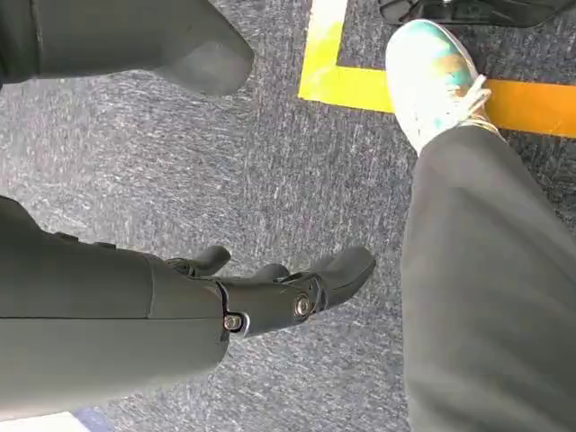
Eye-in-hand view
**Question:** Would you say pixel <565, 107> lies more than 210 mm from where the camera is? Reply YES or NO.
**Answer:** YES

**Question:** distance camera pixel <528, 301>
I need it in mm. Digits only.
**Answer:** 303

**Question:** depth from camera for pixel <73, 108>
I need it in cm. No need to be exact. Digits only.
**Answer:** 108

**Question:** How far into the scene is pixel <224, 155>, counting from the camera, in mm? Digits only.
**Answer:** 829

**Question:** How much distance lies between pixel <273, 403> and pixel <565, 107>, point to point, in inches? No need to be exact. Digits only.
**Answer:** 30

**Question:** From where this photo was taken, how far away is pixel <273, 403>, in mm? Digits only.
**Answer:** 871

